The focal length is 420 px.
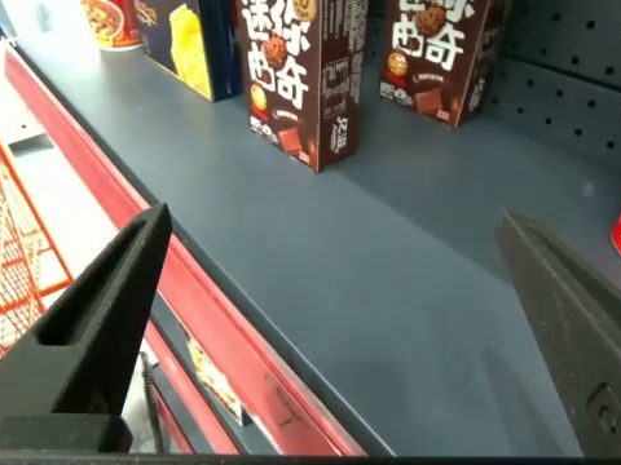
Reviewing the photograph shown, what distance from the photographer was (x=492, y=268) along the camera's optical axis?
26.8cm

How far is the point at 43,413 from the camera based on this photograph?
0.208 ft

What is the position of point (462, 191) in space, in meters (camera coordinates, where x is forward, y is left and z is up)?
(0.323, -0.116, 0.031)

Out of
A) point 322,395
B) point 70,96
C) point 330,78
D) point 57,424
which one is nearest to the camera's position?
point 57,424

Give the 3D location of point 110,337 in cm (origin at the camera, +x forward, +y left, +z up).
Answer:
(8.4, 4.0, -2.1)

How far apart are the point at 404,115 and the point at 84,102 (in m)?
0.32

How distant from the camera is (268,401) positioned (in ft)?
0.77

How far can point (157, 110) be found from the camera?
413mm

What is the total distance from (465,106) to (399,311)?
231 mm

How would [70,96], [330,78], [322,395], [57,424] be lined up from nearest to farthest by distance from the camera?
[57,424] → [322,395] → [330,78] → [70,96]

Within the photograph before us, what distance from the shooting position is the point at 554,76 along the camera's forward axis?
0.36 metres

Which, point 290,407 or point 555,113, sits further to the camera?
point 555,113

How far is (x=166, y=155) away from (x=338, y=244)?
0.577 ft

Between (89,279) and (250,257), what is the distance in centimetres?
18.8

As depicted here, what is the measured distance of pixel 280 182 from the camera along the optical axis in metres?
0.33

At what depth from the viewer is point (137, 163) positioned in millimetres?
351

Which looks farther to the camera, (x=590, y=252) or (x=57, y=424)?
(x=590, y=252)

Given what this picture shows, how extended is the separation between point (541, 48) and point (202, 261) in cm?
32.6

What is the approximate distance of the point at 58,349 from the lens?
0.07m

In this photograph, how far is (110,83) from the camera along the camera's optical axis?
0.46 metres

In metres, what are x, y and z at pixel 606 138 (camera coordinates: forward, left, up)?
(0.345, -0.241, 0.077)

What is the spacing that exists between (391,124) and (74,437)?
0.38 metres

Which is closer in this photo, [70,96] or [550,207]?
[550,207]
